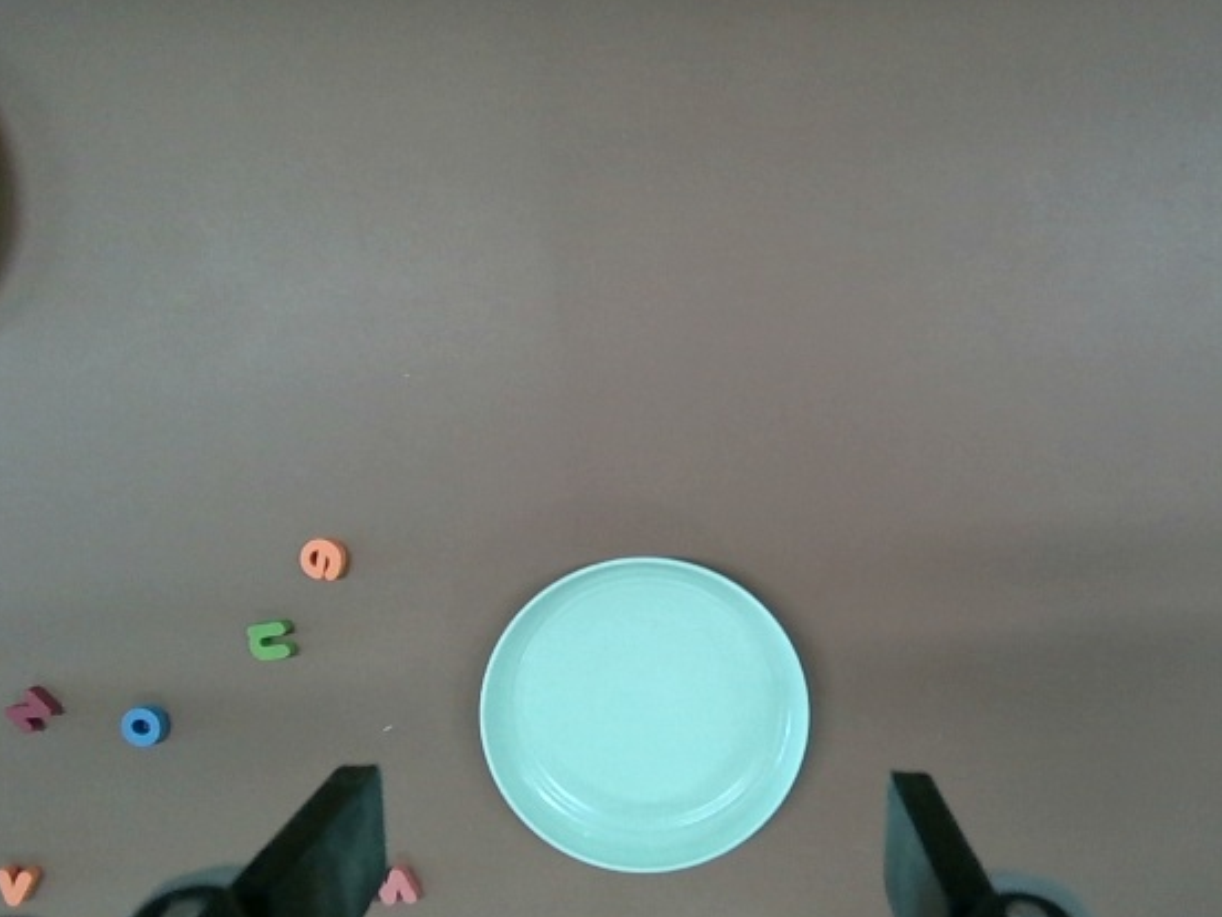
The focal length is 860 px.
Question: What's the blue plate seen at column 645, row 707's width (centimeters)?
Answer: 19.7

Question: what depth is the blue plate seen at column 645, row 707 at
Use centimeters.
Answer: 53.2

